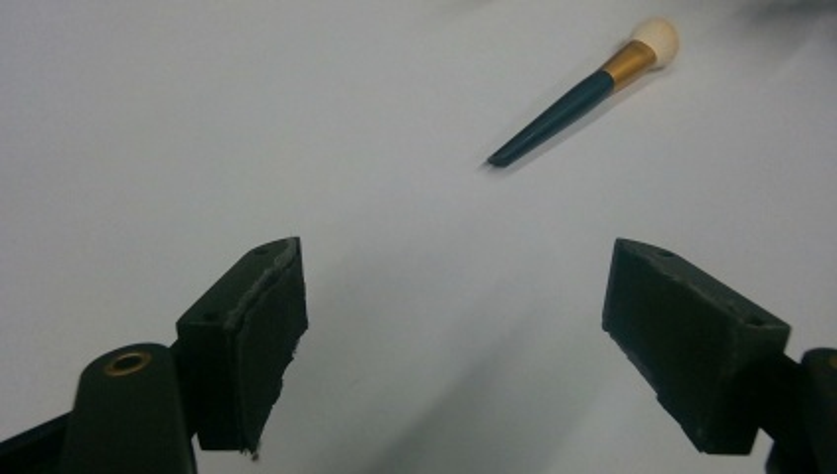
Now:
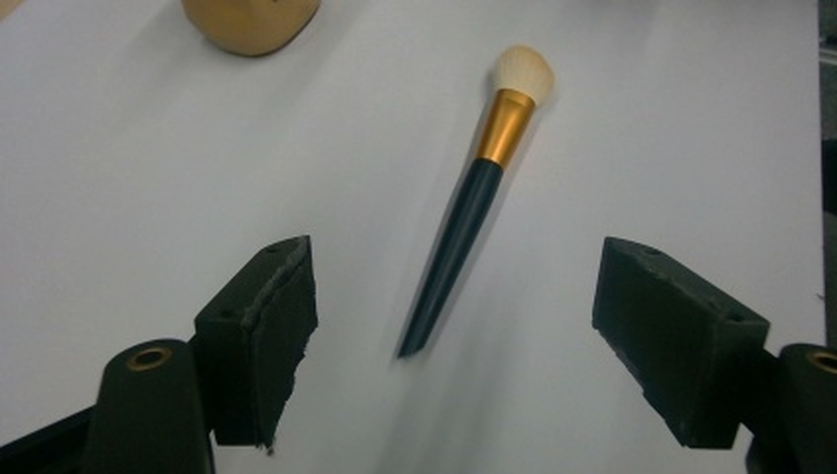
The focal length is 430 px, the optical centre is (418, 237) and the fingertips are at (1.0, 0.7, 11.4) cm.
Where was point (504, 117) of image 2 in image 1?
[630, 54]
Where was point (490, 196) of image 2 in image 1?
[595, 101]
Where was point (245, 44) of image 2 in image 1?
out of view
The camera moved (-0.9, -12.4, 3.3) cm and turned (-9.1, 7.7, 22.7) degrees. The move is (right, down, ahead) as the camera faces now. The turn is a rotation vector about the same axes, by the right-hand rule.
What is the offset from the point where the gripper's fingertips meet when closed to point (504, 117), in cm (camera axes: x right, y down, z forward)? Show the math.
Match in image 1: (630, 54)
Lens distortion: small
Without the rotation = (630, 54) rotated by (9.1, -7.7, -22.7) degrees = (477, -84)
Parallax in y = -84 − 117 = -201 px
Pixels from centre = -84 − 237 = -321 px
Depth = (focal length × move down − pixels from centre × move ahead) ÷ parallax = (430 × (-12.4) − (-321) × 3.3) ÷ (-201) = (-5332 − (-1059.3)) ÷ (-201) = -4272.7 ÷ (-201) = 21.3 cm
Right of the camera = (x − centre x) × depth ÷ focal length = (504 − 418) × 21.3 ÷ 430 = 4.3 cm
Down from the camera = (y − centre y) × depth ÷ focal length = (117 − 237) × 21.3 ÷ 430 = -5.9 cm
Offset = (right, down, depth) − fingertips = (4.3, -5.9, 21.3) − (1.0, 0.7, 11.4) = (3.3, -6.6, 9.9) cm
Between the fingers? no
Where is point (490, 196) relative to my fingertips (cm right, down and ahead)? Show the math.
Match in image 1: (595, 101)
Lens distortion: small
Without the rotation = (595, 101) rotated by (9.1, -7.7, -22.7) degrees = (462, -21)
Parallax in y = -21 − 196 = -217 px
Pixels from centre = -21 − 237 = -258 px
Depth = (focal length × move down − pixels from centre × move ahead) ÷ parallax = (430 × (-12.4) − (-258) × 3.3) ÷ (-217) = (-5332 − (-851.4)) ÷ (-217) = -4480.6 ÷ (-217) = 20.6 cm
Right of the camera = (x − centre x) × depth ÷ focal length = (490 − 418) × 20.6 ÷ 430 = 3.4 cm
Down from the camera = (y − centre y) × depth ÷ focal length = (196 − 237) × 20.6 ÷ 430 = -2.0 cm
Offset = (right, down, depth) − fingertips = (3.4, -2.0, 20.6) − (1.0, 0.7, 11.4) = (2.4, -2.7, 9.2) cm
Between the fingers? no
